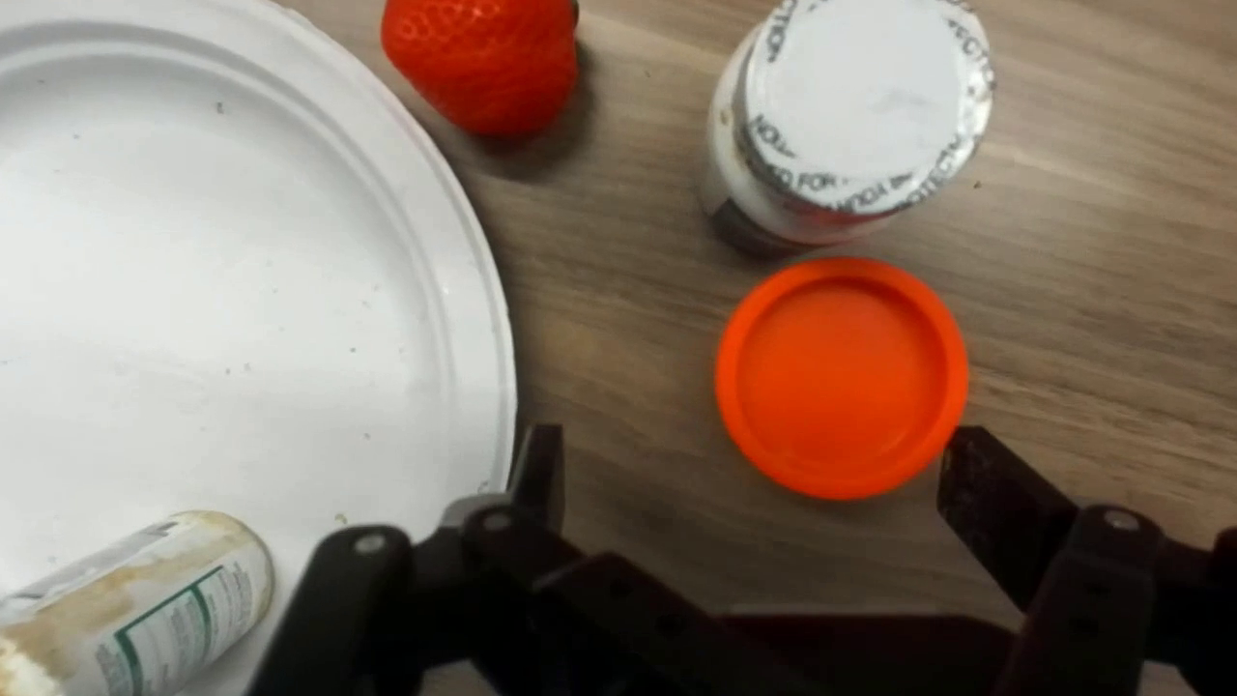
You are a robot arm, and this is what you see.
Would the lid at column 844, row 351 go between two walls 80 mm apart?
=> yes
Camera distance of the plate at column 259, row 368, in millimeters?
=> 208 mm
How far off is the white bottle at column 118, row 626 from whoever took this picture, in millimeters?
=> 157 mm
